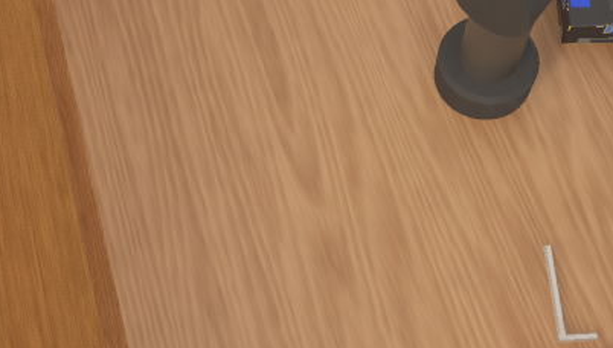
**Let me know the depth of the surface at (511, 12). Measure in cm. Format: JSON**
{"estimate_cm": 51.8}

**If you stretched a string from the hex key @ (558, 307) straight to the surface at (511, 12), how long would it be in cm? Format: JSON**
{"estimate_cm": 20.9}

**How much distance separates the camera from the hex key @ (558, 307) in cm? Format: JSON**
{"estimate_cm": 60.1}

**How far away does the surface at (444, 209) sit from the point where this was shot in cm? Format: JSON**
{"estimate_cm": 63.4}

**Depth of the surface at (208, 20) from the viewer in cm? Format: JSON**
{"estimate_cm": 69.6}

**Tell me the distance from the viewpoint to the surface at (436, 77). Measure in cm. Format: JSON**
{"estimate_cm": 65.4}

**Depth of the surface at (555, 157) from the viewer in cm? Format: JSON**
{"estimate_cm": 64.5}

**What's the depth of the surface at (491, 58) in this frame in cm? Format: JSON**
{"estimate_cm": 59.8}

